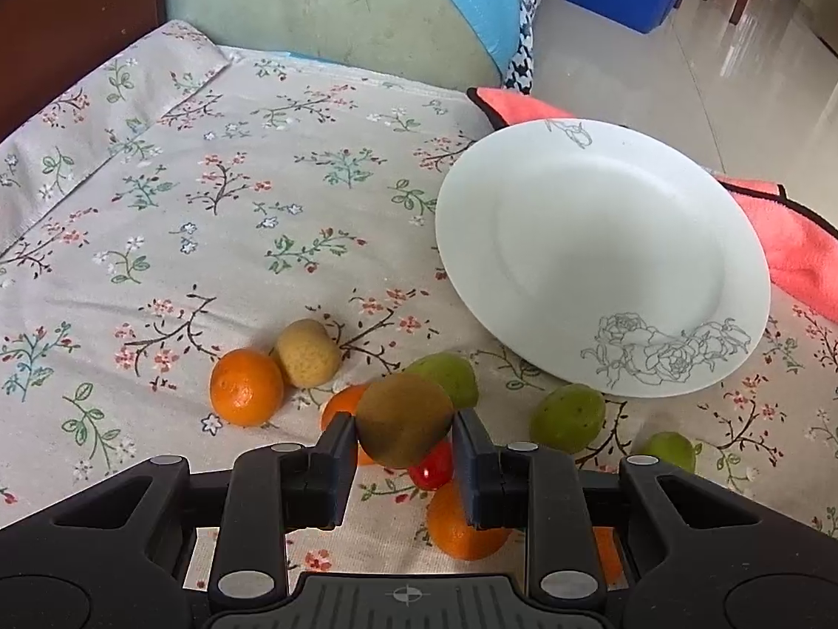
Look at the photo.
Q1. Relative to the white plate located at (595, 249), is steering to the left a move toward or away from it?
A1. Away from.

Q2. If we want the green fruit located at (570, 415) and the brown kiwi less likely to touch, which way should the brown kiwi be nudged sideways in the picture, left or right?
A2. Left.

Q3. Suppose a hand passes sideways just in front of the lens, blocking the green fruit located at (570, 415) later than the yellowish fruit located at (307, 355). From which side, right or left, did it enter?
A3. Left.

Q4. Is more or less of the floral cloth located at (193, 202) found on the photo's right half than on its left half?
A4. Less.

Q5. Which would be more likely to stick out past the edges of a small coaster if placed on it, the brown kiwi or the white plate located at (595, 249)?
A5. The white plate.

